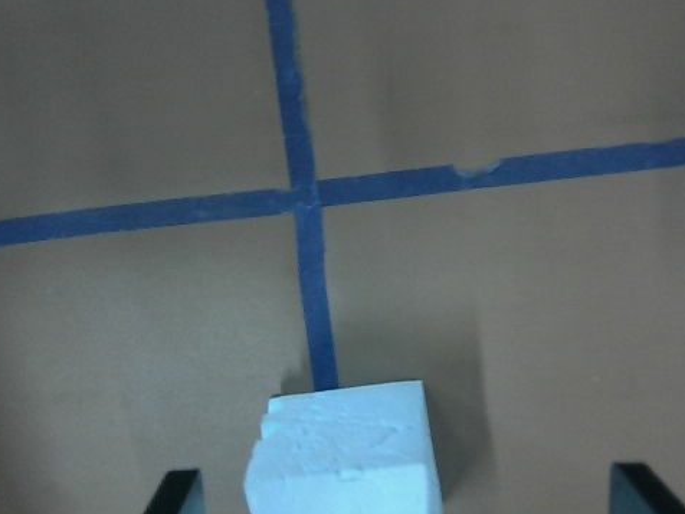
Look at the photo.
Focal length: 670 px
Q: How far is the spot at pixel (156, 467) from me, looking through this camera, in millimetres?
A: About 279mm.
Q: From where this photo was taken, how far away is the spot at pixel (193, 226), in millimetres?
A: About 249mm.
Q: The spot at pixel (600, 59) and the spot at pixel (182, 490): distance, in millimetres?
A: About 186mm.
